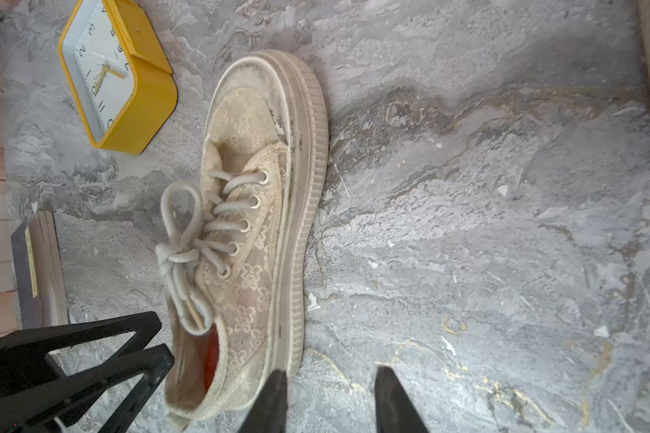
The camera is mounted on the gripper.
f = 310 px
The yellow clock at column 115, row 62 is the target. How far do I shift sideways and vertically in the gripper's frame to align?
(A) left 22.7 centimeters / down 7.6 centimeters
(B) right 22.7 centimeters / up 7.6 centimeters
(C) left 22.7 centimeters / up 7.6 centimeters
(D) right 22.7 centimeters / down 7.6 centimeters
(C) left 22.7 centimeters / up 7.6 centimeters
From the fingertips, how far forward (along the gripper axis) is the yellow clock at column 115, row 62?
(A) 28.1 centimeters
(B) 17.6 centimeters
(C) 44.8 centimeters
(A) 28.1 centimeters
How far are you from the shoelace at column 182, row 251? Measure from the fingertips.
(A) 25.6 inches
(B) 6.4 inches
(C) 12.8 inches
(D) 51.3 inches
(B) 6.4 inches
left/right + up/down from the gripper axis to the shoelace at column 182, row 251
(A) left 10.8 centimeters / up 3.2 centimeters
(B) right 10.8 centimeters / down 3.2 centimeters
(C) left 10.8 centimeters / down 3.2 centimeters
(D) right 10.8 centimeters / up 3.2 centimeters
(C) left 10.8 centimeters / down 3.2 centimeters
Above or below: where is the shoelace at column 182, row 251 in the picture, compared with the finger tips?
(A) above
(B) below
(A) above
